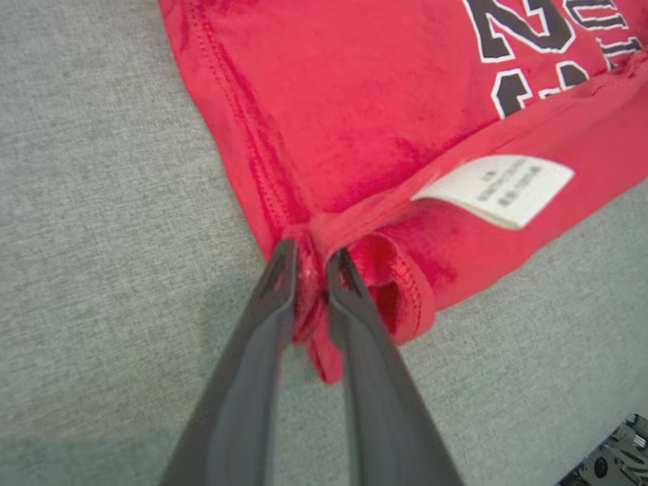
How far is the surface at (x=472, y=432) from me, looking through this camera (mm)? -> I'd estimate 148 mm.
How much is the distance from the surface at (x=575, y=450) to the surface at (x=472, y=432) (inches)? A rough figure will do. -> 3 in or so.
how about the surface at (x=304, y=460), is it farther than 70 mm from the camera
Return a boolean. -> true
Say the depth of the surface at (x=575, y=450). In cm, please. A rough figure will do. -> Maybe 18 cm.
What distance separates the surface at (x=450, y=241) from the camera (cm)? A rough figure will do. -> Somewhere near 13 cm.
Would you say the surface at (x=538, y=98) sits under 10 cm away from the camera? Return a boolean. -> false
